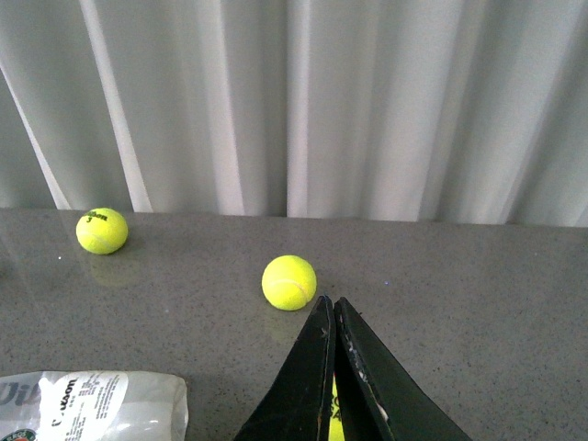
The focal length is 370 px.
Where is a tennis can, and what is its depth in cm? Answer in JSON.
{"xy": [89, 404], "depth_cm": 26.2}
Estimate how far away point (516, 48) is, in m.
0.503
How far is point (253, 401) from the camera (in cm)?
35.7
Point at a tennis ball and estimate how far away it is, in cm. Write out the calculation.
Location: (288, 282)
Edges: (288, 254), (288, 310)
Size in the image = 310 - 254 = 56 px
Real size ≈ 6.8 cm
Distance = focal length × real size / size in the image = 370 × 6.8 / 56 = 44.9 cm
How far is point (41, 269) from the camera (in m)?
0.525
